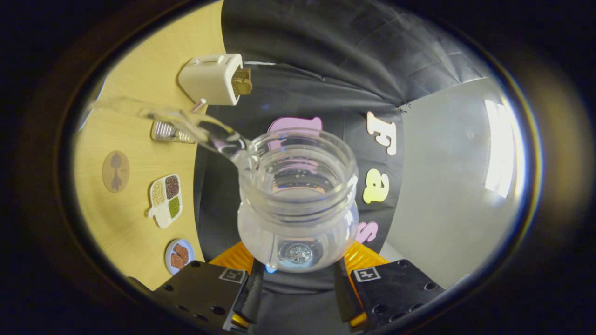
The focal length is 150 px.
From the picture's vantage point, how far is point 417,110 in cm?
113.8

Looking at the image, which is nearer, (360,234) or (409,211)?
(360,234)

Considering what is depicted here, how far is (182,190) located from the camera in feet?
1.37

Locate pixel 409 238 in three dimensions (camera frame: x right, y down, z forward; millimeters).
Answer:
(1231, 855, 1253)

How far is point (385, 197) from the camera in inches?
38.26

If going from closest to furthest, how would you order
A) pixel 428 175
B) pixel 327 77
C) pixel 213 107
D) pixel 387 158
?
pixel 213 107, pixel 327 77, pixel 387 158, pixel 428 175

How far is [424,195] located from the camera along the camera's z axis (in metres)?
1.17

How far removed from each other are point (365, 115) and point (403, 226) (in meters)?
1.38

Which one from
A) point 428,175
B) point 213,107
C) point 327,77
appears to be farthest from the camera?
point 428,175

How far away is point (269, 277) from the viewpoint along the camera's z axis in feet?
2.11

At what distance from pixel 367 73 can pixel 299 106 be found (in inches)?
22.76

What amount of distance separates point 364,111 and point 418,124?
0.78 metres

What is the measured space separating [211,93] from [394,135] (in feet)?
4.12

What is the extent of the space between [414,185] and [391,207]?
0.55 metres

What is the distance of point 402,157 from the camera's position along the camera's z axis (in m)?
1.08

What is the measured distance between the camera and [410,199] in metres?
1.27

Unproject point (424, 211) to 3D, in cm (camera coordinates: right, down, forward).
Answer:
(128.3, 46.1, 115.5)

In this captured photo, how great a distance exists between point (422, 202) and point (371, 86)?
4.400 ft

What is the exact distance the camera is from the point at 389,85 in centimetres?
84.9

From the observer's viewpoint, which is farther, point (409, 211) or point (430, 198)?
point (409, 211)

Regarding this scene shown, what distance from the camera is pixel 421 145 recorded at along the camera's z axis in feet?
3.85

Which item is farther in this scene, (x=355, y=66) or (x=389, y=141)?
(x=389, y=141)

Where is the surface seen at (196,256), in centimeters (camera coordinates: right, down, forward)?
(-45.0, 41.1, 44.2)
